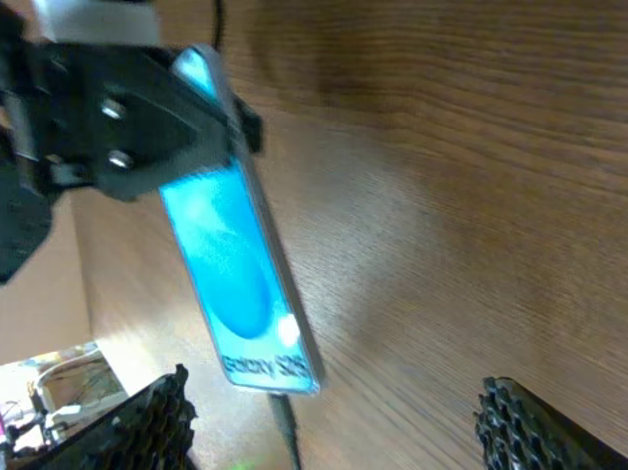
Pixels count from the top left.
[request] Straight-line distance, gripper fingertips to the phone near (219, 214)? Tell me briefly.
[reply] 117 mm.
